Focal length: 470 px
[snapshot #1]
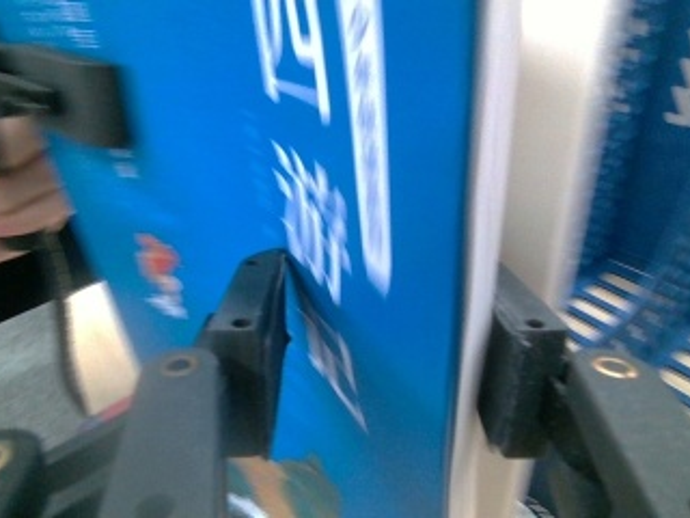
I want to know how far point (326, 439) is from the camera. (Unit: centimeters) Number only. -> 13.6
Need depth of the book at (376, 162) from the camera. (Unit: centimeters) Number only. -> 8.2
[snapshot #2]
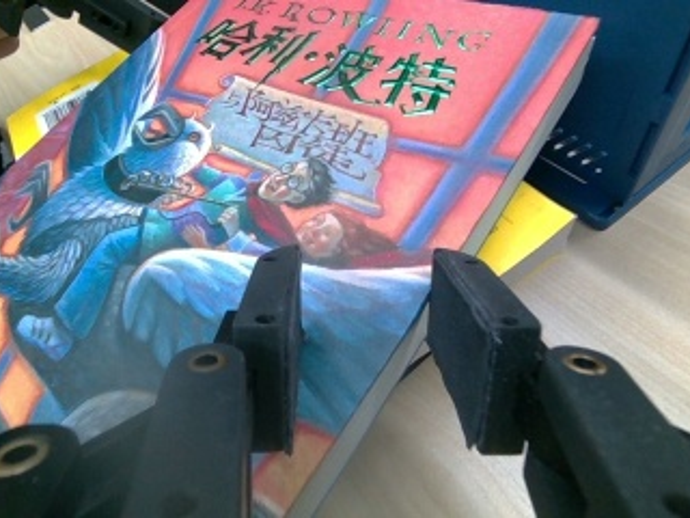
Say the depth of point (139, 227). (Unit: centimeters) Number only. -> 13.6
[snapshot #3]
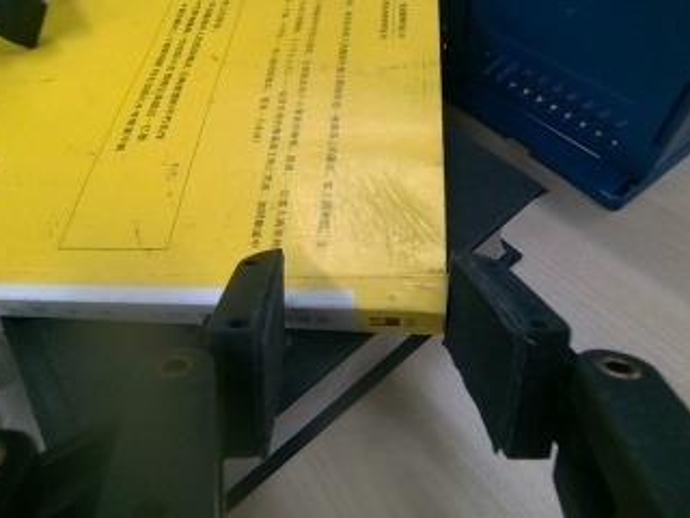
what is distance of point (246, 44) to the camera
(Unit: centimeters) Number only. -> 16.2
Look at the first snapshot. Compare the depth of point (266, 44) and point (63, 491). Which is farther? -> point (266, 44)
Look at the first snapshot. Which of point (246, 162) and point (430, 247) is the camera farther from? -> point (246, 162)
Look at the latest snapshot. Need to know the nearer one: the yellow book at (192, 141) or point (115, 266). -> point (115, 266)
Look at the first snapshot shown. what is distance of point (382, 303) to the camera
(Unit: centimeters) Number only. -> 9.8
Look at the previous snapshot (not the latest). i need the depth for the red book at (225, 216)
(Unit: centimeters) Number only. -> 12.9
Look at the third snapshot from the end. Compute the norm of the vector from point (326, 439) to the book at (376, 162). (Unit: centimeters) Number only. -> 8.9
